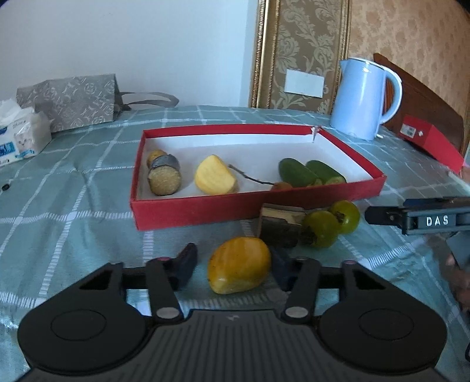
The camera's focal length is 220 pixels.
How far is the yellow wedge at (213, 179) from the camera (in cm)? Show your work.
Physical size ~ 3.7 cm
Edge pixels: (201, 190), (228, 168)
Size in the image = sqrt((228 - 201)**2 + (190 - 168)**2) = 35 px
Depth = focal length * physical size / size in the image = 220 * 3.7 / 35 = 23.3 cm
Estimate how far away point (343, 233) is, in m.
0.196
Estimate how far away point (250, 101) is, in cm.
71.7
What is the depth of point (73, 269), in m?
0.136
